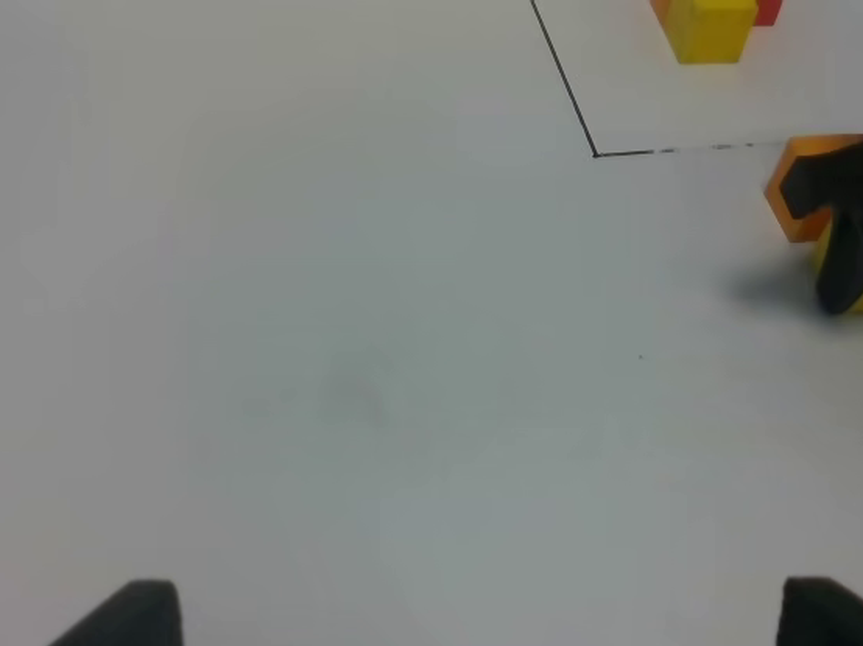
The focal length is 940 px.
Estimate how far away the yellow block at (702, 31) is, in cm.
58.6
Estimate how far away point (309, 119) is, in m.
0.537
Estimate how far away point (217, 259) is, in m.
0.467
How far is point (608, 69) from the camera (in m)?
0.593
